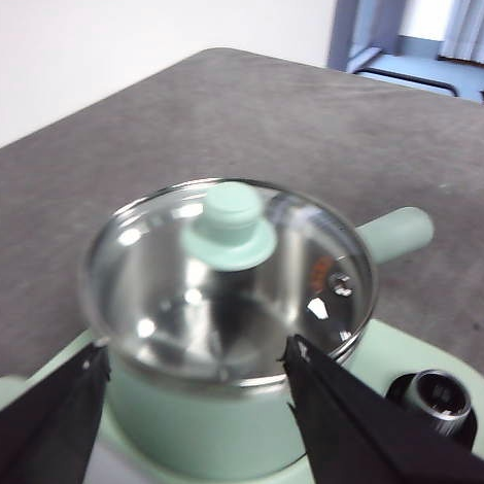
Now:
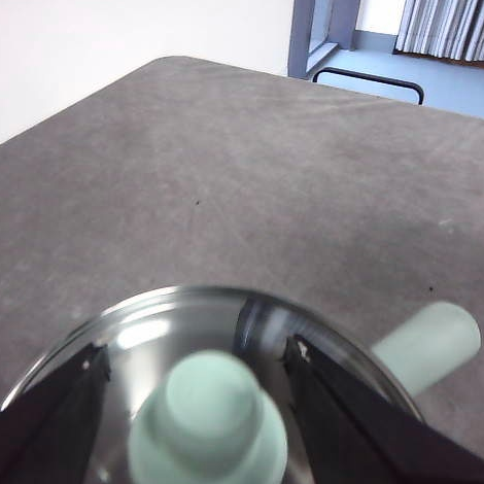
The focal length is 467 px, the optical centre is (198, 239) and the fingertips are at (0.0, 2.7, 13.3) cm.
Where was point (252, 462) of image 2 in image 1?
[255, 243]
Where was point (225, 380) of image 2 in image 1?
[243, 191]
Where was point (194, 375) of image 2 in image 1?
[226, 189]
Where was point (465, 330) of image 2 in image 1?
[421, 222]
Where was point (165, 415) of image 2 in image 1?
[208, 206]
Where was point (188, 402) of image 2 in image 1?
[222, 198]
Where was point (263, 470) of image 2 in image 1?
[260, 246]
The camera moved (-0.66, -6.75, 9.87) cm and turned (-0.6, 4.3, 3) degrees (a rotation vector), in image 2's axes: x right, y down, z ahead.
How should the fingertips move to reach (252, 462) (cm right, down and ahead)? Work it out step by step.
In image 1: (255, 243)
Lens distortion: small
Without the rotation = (255, 243) rotated by (0.6, -4.3, -3) degrees = (220, 236)
Disparity in y = 236 - 462 = -226 px
Pixels from centre = 236 - 239 = -3 px
Depth = (focal length * move down - pixels from centre * move ahead) / disparity = (467 * (-6.75) - (-3) * 9.87) / (-226) = (-3152.25 - (-29.61)) / (-226) = -3122.64 / (-226) = 13.8 cm
Right of the camera = (x - centre x) * depth / focal length = (252 - 198) * 13.8 / 467 = 1.6 cm
Down from the camera = (y - centre y) * depth / focal length = (462 - 239) * 13.8 / 467 = 6.6 cm
Offset = (right, down, depth) - fingertips = (1.6, 6.6, 13.8) - (0.0, 2.7, 13.3) = (1.6, 3.9, 0.5) cm
If I closed now, would that point be between the fingertips? no
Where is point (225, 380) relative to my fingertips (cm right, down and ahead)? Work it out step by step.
In image 1: (243, 191)
Lens distortion: small
Without the rotation = (243, 191) rotated by (0.6, -4.3, -3) degrees = (205, 185)
Disparity in y = 185 - 380 = -195 px
Pixels from centre = 185 - 239 = -54 px
Depth = (focal length * move down - pixels from centre * move ahead) / disparity = (467 * (-6.75) - (-54) * 9.87) / (-195) = (-3152.25 - (-532.98)) / (-195) = -2619.27 / (-195) = 13.4 cm
Right of the camera = (x - centre x) * depth / focal length = (225 - 198) * 13.4 / 467 = 0.8 cm
Down from the camera = (y - centre y) * depth / focal length = (380 - 239) * 13.4 / 467 = 4.0 cm
Offset = (right, down, depth) - fingertips = (0.8, 4.0, 13.4) - (0.0, 2.7, 13.3) = (0.8, 1.3, 0.1) cm
If I closed now, would that point be between the fingertips? maybe
